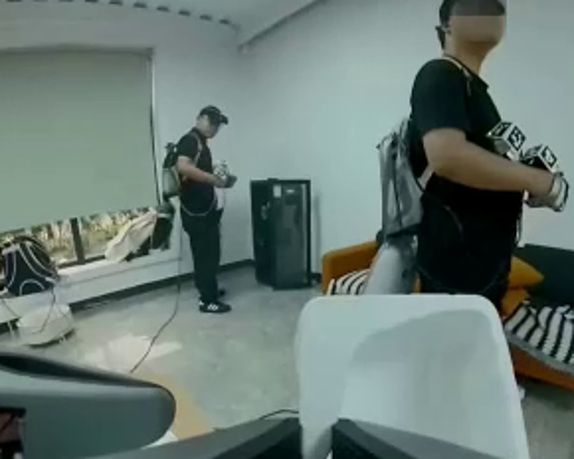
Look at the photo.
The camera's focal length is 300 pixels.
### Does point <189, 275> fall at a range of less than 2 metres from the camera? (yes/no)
No.

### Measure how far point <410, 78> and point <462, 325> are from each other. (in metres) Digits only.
2.30

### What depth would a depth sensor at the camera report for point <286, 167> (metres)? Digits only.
3.10

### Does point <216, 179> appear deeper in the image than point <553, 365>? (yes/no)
Yes.

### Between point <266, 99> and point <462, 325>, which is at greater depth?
point <266, 99>

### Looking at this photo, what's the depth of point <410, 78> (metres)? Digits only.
1.95

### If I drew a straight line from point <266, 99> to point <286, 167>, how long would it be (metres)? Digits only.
0.81

